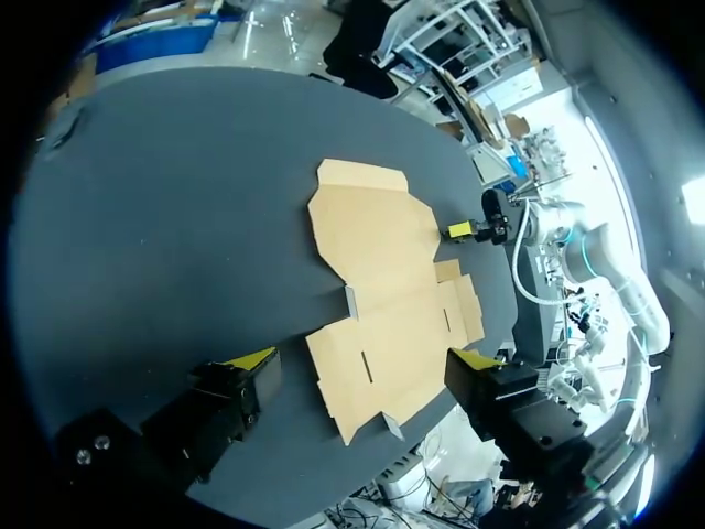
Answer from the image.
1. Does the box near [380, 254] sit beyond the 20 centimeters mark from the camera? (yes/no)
Yes.
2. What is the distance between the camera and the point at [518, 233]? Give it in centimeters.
37.7 centimeters.
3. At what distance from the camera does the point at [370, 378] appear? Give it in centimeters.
27.6 centimeters.
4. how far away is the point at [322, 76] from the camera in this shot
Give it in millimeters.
1301 millimeters.
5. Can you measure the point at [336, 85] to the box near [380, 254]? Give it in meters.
0.385 meters.
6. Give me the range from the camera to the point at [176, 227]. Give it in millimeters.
177 millimeters.
